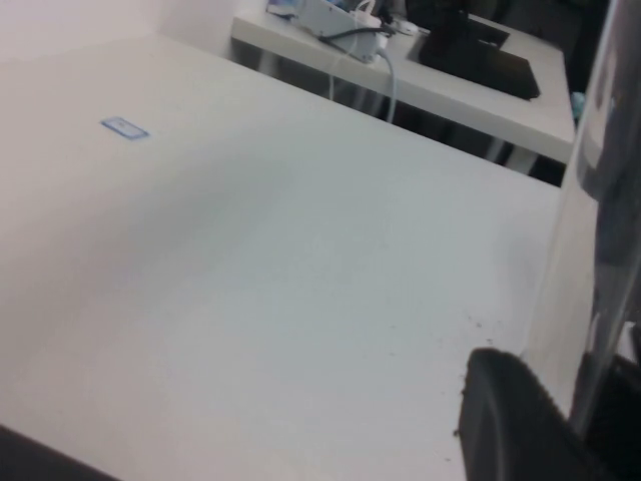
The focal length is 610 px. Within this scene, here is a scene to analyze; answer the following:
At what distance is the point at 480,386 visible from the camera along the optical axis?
10.6 cm

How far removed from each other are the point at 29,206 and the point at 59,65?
0.299 m

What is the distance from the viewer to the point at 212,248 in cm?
42.9

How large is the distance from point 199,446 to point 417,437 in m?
0.114

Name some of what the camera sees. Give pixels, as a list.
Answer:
- tube [598,252]

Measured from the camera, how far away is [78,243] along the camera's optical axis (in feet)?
1.273

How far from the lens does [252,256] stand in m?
0.435

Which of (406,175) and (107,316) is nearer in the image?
(107,316)

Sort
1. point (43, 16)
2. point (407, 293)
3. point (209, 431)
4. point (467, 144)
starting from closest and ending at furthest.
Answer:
point (209, 431) → point (407, 293) → point (43, 16) → point (467, 144)

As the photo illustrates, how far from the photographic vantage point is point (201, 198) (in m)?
0.484

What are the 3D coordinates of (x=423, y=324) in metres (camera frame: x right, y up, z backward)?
(0.069, -0.054, -0.418)

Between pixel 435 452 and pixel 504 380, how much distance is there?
23.6 cm

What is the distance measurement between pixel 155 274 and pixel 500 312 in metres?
0.251

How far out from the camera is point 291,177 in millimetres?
566

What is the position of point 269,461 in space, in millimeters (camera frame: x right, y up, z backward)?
(-25, -101, -287)

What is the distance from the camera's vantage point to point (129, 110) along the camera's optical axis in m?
0.591

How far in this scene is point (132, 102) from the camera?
0.610 m

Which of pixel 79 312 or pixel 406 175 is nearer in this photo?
pixel 79 312
